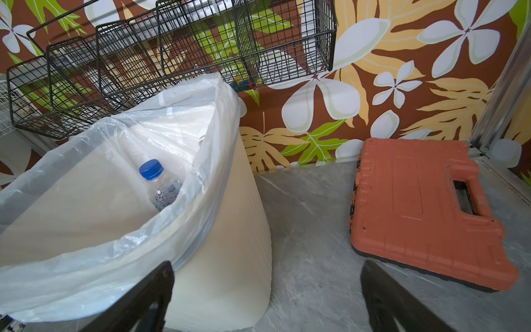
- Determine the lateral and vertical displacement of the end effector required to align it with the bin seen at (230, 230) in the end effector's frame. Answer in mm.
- To center the bin seen at (230, 230) on the tool axis, the gripper moves 36 mm to the left and 51 mm down.
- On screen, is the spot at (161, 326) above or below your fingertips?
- The spot at (161, 326) appears below the fingertips in the image.
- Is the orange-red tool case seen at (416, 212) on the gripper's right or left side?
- I'm going with right.
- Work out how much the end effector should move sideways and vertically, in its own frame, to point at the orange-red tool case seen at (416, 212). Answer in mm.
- Shift 252 mm to the right and 115 mm down.
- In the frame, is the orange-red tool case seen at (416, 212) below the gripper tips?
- No.
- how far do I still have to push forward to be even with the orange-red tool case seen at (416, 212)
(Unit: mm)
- 184 mm along the approach axis.
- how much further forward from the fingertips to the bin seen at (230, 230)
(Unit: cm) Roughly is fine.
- I'd say 8 cm.
